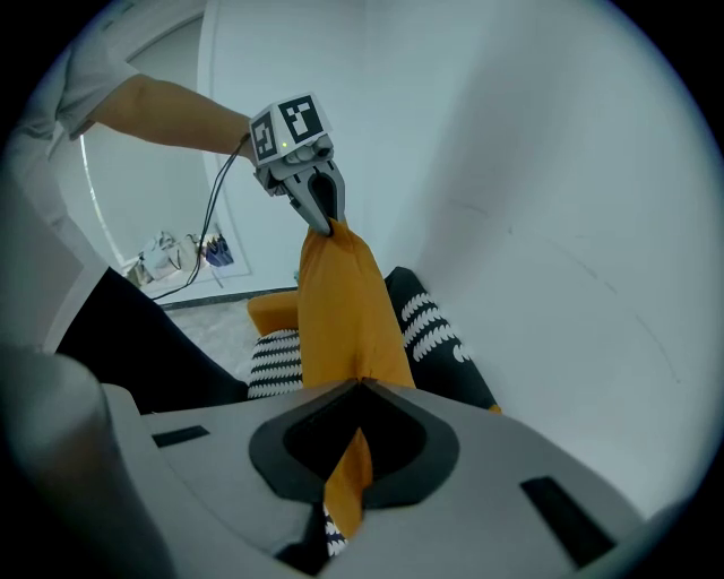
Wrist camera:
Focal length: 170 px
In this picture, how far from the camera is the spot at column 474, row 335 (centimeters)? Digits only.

36

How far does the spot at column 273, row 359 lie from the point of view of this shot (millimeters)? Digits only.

620

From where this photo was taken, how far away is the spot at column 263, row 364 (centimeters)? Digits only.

60

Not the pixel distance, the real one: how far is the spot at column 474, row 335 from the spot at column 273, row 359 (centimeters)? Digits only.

70

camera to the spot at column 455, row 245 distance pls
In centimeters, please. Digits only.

39

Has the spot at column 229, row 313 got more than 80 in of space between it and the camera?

Nope.

